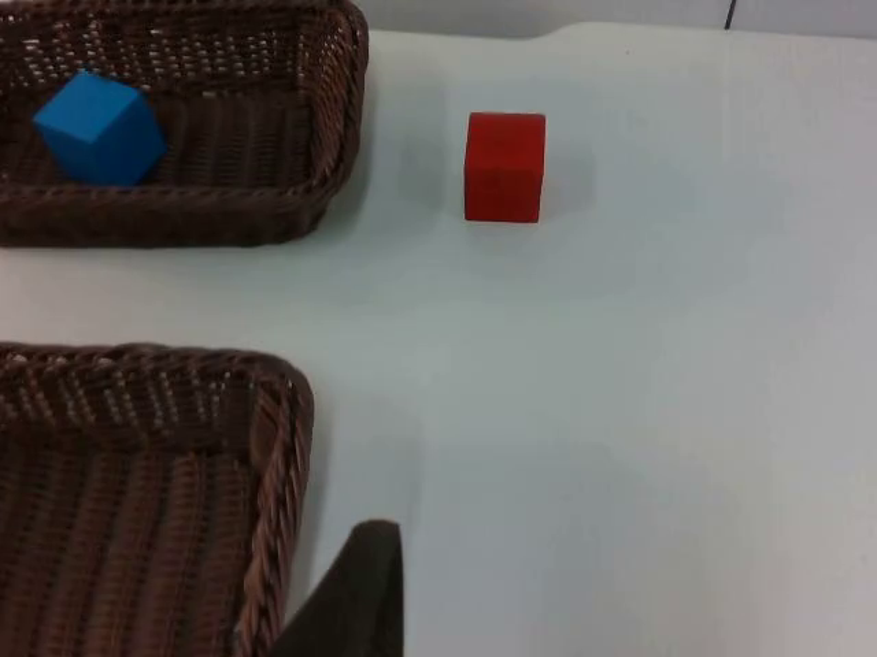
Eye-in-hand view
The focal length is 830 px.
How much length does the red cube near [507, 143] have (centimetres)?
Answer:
About 6.7 centimetres
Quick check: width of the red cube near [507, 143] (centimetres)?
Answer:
About 4.8 centimetres
